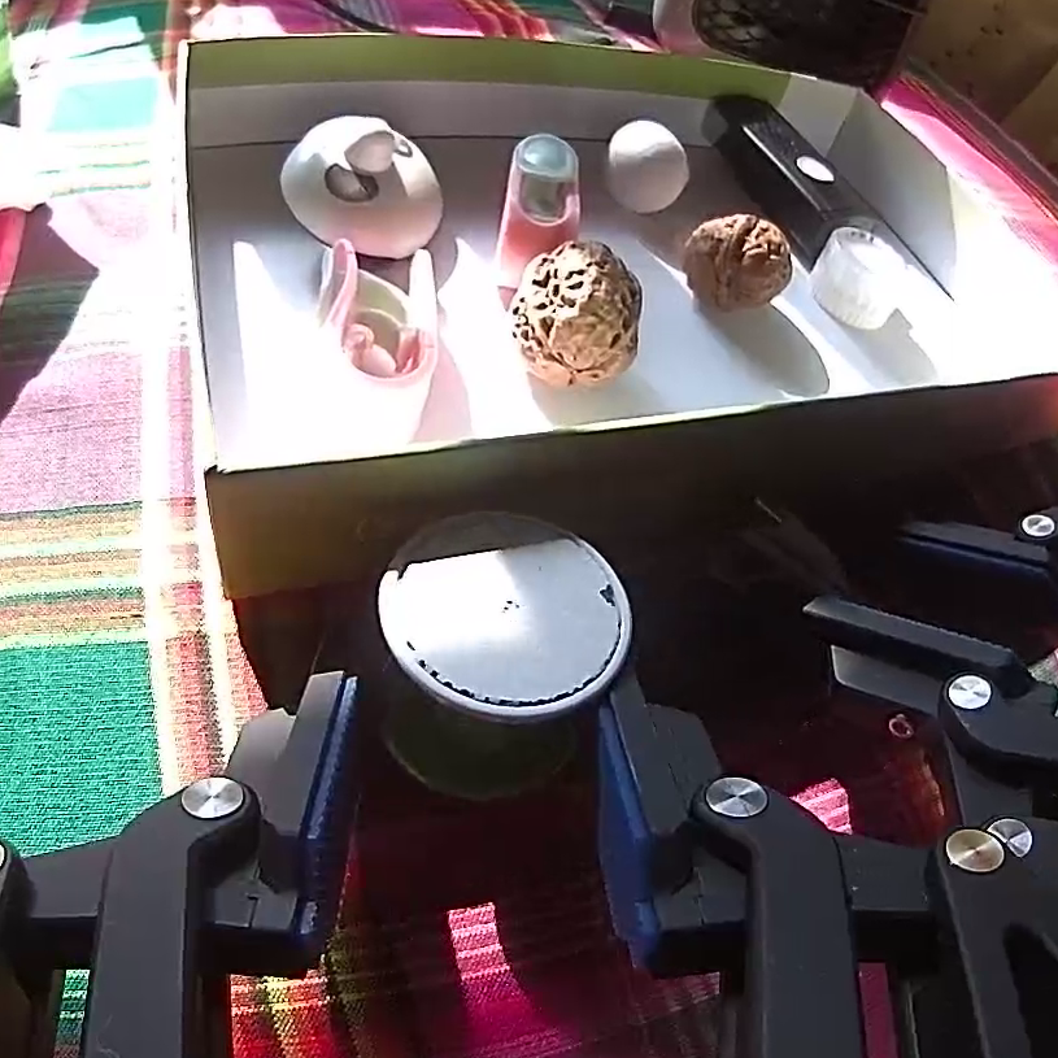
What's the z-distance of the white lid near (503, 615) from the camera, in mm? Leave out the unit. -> 106
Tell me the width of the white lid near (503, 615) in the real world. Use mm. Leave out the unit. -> 35
